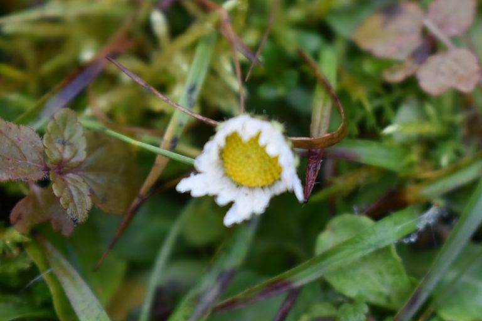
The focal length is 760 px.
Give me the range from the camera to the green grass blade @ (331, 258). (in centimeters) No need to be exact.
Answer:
Around 9 centimeters.
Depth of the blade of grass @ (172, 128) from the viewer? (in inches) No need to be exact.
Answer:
About 4 inches.
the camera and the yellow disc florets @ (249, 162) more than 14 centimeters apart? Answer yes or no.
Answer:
No.
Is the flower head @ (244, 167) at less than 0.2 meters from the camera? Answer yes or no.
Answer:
Yes.
